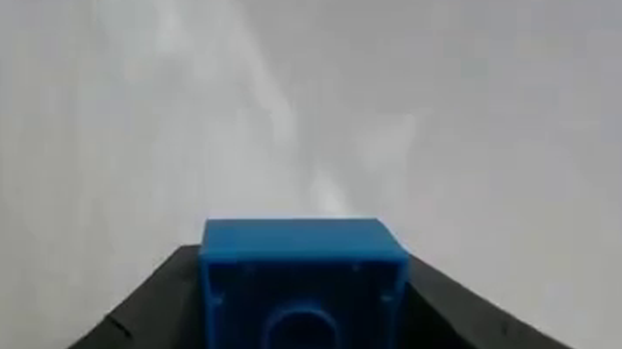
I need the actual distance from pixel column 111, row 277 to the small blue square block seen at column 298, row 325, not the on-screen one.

8.4 cm

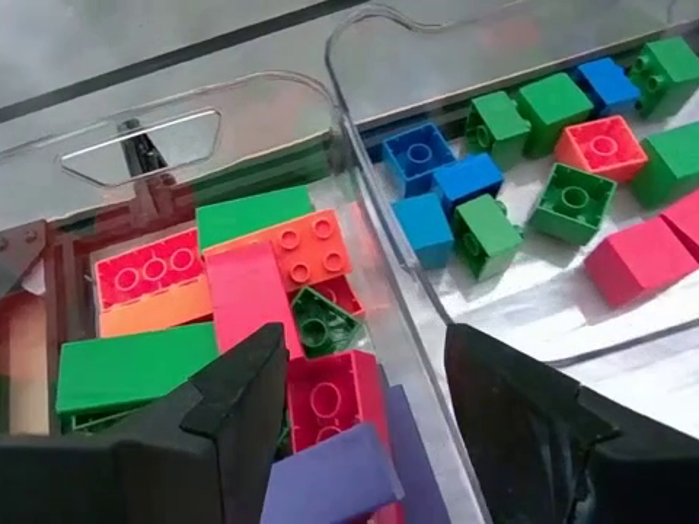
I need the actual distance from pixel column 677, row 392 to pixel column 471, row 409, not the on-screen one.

20.2 cm

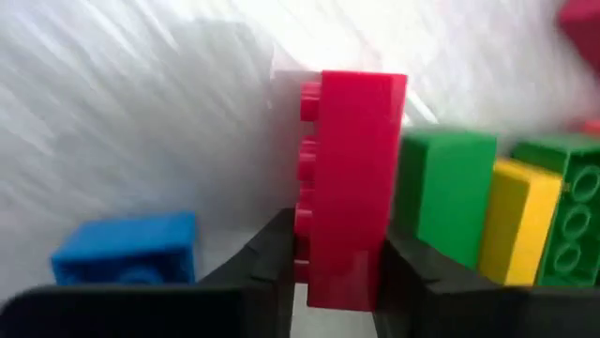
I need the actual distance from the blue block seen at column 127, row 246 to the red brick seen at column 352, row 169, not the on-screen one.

6.2 cm

